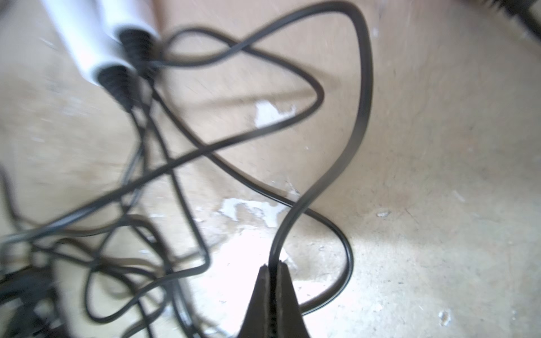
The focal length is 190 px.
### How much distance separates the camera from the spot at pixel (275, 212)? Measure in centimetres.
I'd estimate 14 cm.

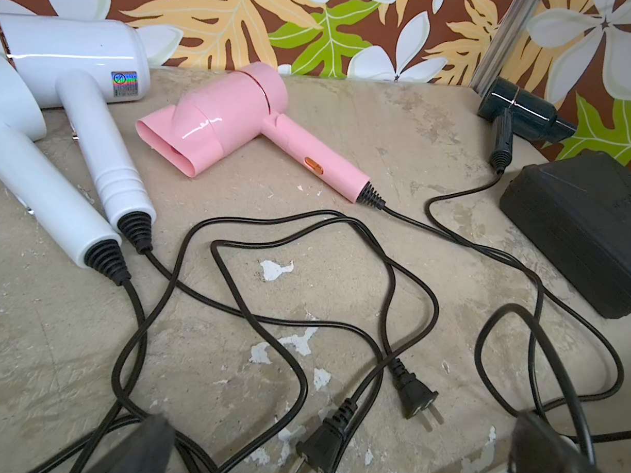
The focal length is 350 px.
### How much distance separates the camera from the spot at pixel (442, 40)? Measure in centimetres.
I'd estimate 66 cm.

